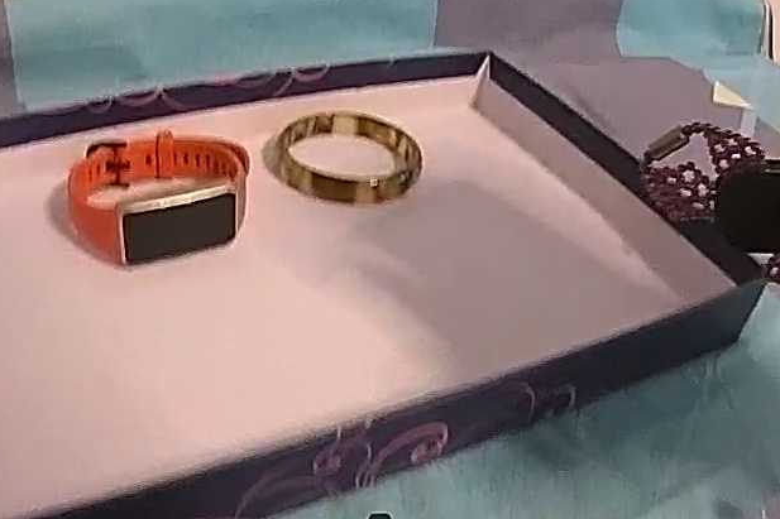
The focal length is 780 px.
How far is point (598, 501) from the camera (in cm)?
21.0
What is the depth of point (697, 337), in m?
0.243
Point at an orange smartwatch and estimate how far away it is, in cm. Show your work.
Location: (173, 222)
Edges: (69, 210), (245, 184)
Size in the image = sqrt((245 - 69)^2 + (210 - 184)^2) = 178 px
Physical size: about 6.3 cm
Distance from the camera = focal length * physical size / size in the image = 780 * 6.3 / 178 = 27.6 cm
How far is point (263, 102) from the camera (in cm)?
33.0
